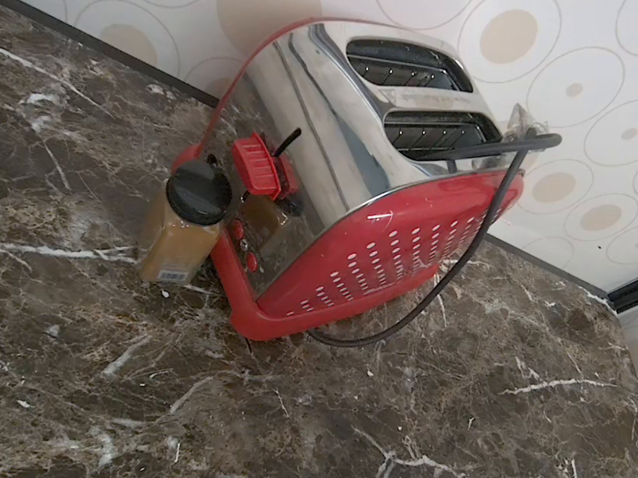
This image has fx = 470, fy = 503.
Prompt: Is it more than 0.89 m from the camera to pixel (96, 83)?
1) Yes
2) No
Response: 2

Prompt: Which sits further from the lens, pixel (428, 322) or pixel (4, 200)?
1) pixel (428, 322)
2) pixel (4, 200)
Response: 1

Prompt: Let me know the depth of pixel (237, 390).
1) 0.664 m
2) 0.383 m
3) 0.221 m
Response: 2

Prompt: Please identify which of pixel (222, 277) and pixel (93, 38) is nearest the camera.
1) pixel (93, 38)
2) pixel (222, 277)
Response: 2

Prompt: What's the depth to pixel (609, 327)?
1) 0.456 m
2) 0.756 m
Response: 2

